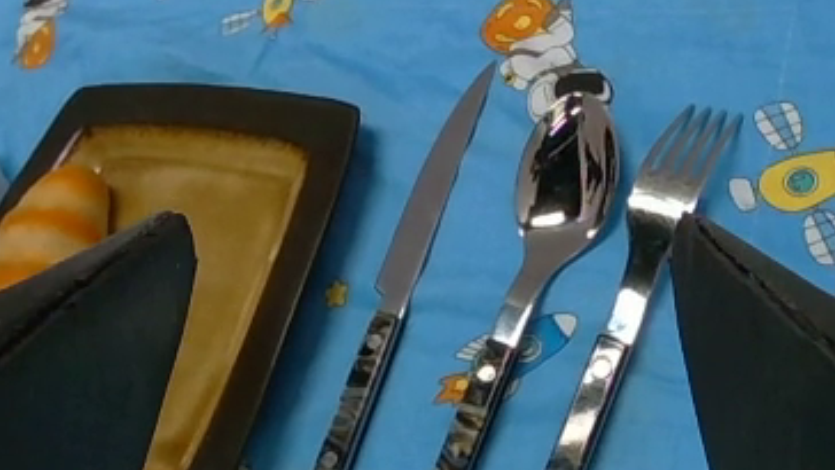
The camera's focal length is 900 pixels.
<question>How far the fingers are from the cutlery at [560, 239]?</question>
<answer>around 19.0 centimeters</answer>
